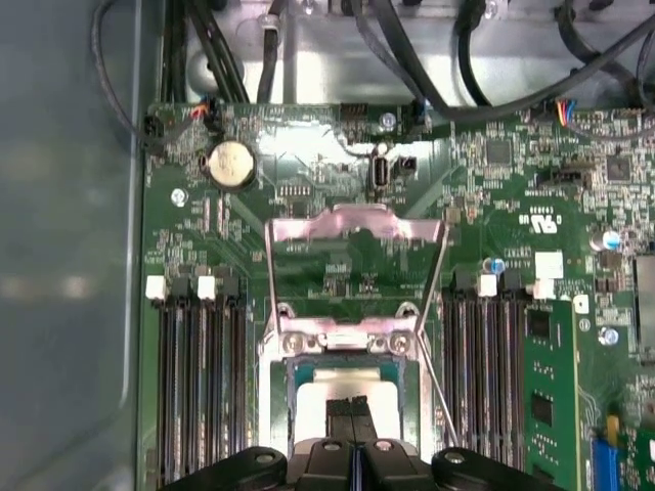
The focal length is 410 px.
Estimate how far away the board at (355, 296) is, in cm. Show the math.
Actual size ≈ 21.9 cm
Edge pixels: (147, 296), (647, 297)
Size in pixels = sqrt((647 - 147)^2 + (297 - 296)^2) = 500 px
Depth = focal length * actual size / size in pixels = 410 * 21.9 / 500 = 18.0 cm
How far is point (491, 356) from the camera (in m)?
0.178
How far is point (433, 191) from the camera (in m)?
0.186
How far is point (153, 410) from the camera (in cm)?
17.4
